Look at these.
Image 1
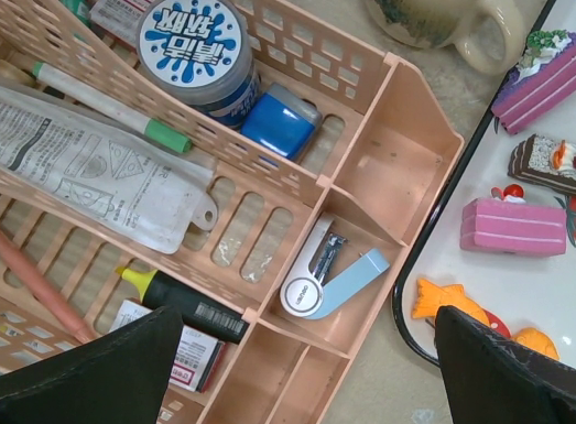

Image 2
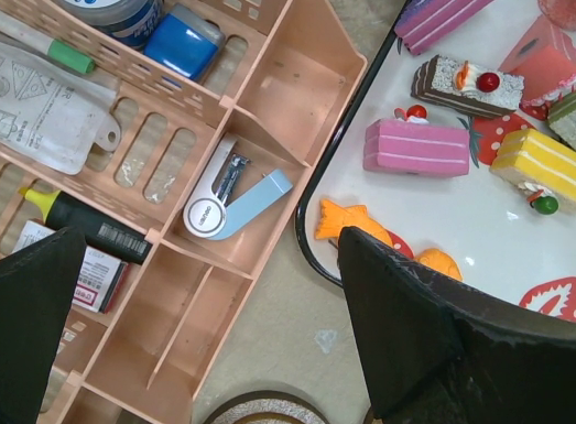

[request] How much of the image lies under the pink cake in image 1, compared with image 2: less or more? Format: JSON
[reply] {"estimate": "less"}
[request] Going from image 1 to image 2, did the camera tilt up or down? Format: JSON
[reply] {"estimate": "down"}
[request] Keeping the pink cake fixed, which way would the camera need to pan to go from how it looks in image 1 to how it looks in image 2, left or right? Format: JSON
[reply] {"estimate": "right"}
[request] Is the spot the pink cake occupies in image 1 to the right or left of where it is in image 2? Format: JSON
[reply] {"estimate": "right"}
